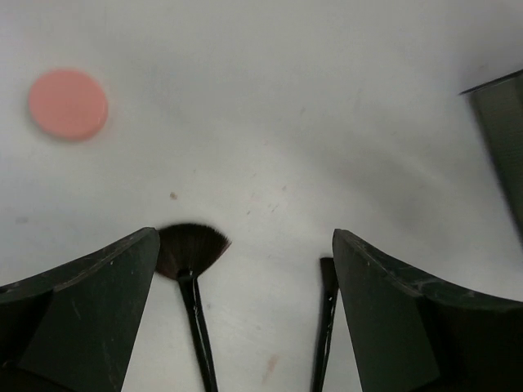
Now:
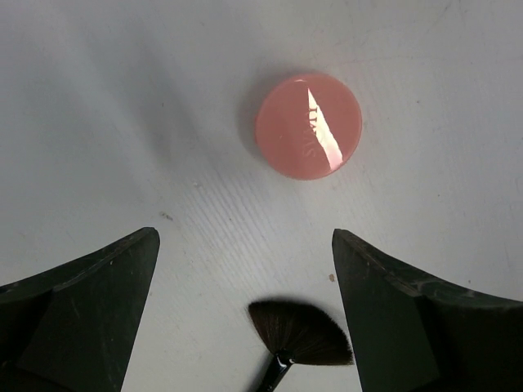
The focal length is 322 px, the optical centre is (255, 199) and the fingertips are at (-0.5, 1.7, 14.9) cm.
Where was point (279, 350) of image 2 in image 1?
[178, 273]
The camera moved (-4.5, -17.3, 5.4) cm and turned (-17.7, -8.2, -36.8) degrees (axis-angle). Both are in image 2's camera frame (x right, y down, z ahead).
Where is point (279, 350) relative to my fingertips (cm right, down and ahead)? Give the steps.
Same point in image 1: (178, 273)
Lens distortion: small
Without the rotation = (178, 273) rotated by (17.7, 8.2, 36.8) degrees = (226, 133)
Parallax in y = 133 − 350 = -217 px
Pixels from centre = 133 − 199 = -66 px
Depth = (focal length × move down − pixels from centre × move ahead) / parallax = (322 × (-17.3) − (-66) × 5.4) / (-217) = (-5570.6 − (-356.4)) / (-217) = -5214.2 / (-217) = 24.0 cm
Right of the camera = (x − centre x) × depth / focal length = (279 − 255) × 24.0 / 322 = 1.8 cm
Down from the camera = (y − centre y) × depth / focal length = (350 − 199) × 24.0 / 322 = 11.3 cm
Offset = (right, down, depth) − fingertips = (1.8, 11.3, 24.0) − (-0.5, 1.7, 14.9) = (2.3, 9.6, 9.1) cm
Between the fingers? no
